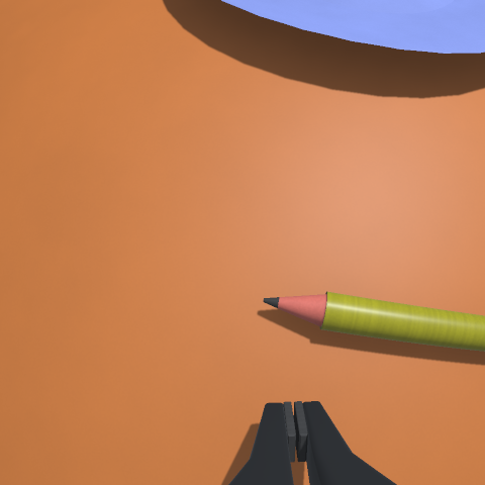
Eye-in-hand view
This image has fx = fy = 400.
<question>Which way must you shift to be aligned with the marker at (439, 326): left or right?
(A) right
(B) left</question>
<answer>(A)</answer>
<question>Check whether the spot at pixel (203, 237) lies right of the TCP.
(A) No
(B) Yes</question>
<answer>(A)</answer>
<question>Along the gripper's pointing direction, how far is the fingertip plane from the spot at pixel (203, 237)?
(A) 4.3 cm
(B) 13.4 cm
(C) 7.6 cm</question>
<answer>(A)</answer>
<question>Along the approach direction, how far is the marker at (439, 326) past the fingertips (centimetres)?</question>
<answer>1.1 cm.</answer>
